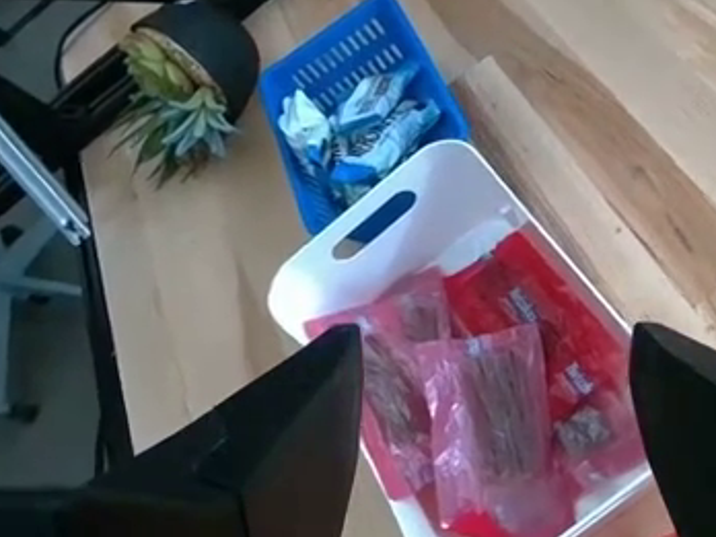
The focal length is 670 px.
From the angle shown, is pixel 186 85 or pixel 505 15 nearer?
pixel 505 15

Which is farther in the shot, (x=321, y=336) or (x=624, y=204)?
(x=624, y=204)

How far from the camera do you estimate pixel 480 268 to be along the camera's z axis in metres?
0.388

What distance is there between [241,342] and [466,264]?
0.569ft

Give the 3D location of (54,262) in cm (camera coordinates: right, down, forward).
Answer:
(-85.1, -2.1, 200.8)

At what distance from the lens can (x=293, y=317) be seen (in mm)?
374

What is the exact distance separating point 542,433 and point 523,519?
0.135 feet

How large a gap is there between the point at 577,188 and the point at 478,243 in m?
0.068

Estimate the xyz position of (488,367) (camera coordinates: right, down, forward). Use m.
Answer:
(0.065, 0.049, 0.327)

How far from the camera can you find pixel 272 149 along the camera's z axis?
0.536 metres

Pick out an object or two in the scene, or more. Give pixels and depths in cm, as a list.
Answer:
- white tray (472, 404): 32.8 cm

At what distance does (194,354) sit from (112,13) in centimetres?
43.3

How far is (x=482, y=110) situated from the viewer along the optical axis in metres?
0.444

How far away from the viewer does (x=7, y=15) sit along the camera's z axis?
2805mm

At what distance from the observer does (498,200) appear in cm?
37.0

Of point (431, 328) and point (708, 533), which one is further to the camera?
point (431, 328)

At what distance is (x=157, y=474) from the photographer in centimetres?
6.4

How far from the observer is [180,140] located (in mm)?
526
